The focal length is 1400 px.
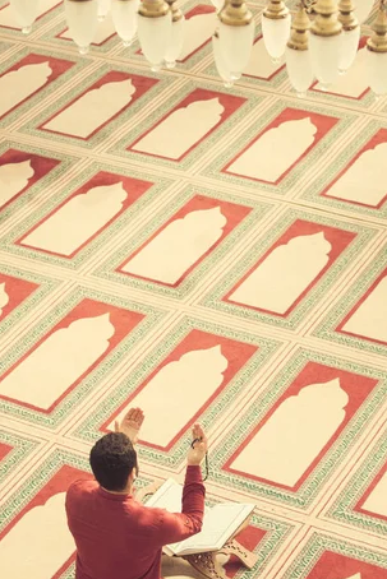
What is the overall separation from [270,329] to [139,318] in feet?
1.90

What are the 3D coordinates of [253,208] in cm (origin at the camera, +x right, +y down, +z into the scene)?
(29, -40, 686)

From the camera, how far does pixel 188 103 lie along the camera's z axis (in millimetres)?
7788

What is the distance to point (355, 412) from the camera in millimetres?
5600

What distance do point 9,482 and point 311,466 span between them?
1.15m

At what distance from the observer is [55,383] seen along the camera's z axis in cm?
580

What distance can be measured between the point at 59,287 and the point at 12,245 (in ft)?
1.48

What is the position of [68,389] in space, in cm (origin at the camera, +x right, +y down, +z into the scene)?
(-51, 41, 576)

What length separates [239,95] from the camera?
787 centimetres

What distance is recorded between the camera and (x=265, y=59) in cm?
821

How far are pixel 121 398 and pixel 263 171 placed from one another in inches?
75.2

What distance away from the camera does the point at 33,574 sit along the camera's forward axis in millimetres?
4913

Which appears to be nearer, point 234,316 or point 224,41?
point 224,41

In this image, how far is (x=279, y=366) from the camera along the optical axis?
19.2ft

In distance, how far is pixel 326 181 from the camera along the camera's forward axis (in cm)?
704

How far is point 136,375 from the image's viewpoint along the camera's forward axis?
5815mm

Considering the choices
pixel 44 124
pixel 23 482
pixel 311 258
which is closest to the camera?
pixel 23 482

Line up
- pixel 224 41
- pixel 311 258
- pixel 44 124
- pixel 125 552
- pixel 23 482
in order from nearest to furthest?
pixel 224 41 → pixel 125 552 → pixel 23 482 → pixel 311 258 → pixel 44 124

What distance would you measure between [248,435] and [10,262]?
5.48 feet

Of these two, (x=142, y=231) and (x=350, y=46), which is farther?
(x=142, y=231)

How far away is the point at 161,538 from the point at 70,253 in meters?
2.55

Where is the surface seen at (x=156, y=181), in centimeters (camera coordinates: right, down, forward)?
(-19, -55, 710)
